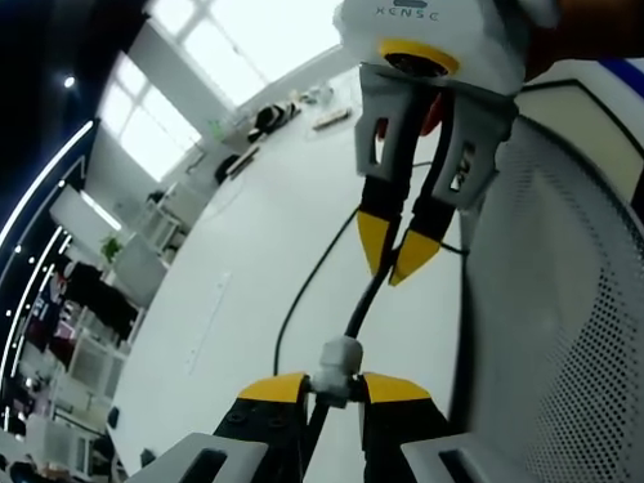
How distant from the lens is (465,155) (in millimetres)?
116

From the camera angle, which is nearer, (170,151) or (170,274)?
(170,274)

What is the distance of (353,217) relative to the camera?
54.7 centimetres

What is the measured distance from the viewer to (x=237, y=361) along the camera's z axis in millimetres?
478

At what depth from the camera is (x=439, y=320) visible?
1.027ft

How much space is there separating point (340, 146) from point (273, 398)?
2.648 ft

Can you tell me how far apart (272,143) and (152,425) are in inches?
50.82

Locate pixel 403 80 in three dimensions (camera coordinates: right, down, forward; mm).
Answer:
(40, -81, 114)

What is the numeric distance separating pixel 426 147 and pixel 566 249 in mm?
487

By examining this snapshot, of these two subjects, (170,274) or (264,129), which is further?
(264,129)

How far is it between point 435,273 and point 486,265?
0.341 ft

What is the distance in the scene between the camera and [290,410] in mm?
74

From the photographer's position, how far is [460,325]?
29.4cm

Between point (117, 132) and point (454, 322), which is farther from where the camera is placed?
point (117, 132)

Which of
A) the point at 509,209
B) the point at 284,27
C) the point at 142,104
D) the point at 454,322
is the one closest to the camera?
the point at 509,209

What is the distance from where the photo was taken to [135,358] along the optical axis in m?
0.79

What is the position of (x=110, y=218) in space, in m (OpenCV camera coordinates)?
(-4.107, -0.490, 4.088)

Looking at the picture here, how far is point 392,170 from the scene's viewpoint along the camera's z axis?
141 mm

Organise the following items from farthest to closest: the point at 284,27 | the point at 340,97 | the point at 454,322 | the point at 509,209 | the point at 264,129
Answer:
the point at 284,27, the point at 264,129, the point at 340,97, the point at 454,322, the point at 509,209

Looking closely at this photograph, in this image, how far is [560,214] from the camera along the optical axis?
12.6cm

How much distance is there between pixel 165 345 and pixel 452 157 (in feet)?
2.87

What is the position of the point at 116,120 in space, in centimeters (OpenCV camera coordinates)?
(-287.9, -171.3, 271.5)

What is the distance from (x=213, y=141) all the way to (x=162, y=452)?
295.8 centimetres
